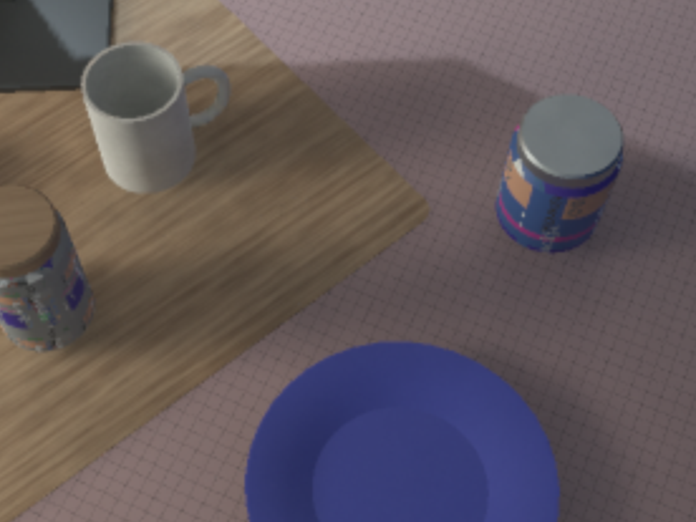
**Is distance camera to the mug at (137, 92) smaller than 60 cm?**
no

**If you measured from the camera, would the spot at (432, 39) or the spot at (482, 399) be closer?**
The spot at (482, 399) is closer to the camera.

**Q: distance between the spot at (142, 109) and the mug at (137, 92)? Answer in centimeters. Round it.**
Close to 2 cm.

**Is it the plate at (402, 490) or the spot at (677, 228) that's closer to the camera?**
Pretty sure it's the plate at (402, 490).

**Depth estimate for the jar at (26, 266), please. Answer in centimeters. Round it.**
About 70 cm.

